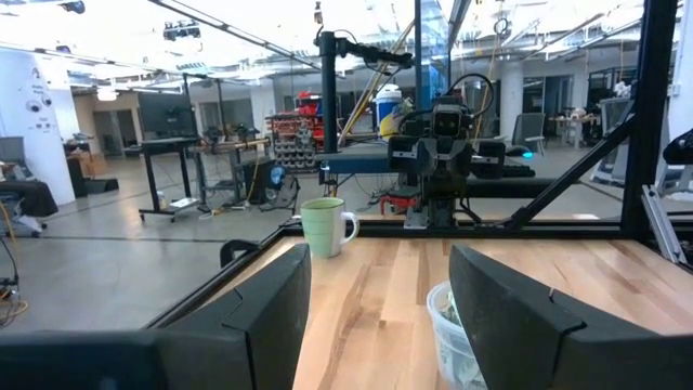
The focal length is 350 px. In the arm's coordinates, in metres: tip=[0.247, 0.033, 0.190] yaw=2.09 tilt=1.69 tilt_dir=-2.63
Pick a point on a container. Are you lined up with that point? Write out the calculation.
Container: pixel (458, 367)
Going straight down, the gripper lands: below the image
Error right in the image ≈ 0.074 m
Error up in the image ≈ 0.160 m
Image right, in the arm's axes = (cos(yaw), sin(yaw)) = (cos(2.09), sin(2.09)) = (-0.496, 0.868)
Image up, in the arm's axes = (-sin(yaw), cos(yaw)) = (-0.868, -0.496)
Move = error right × image right + error up × image up = 0.074 × (-0.496, 0.868) + 0.160 × (-0.868, -0.496) = (-0.176, -0.015) m
Goal = tip + move = (0.247, 0.033) + (-0.176, -0.015) = (0.071, 0.018) m
Distance to move = √((-0.176)² + (-0.015)²) = 0.177 m
Lined up (within 0.02 m)? 0.177 ≥ 0.02, so no
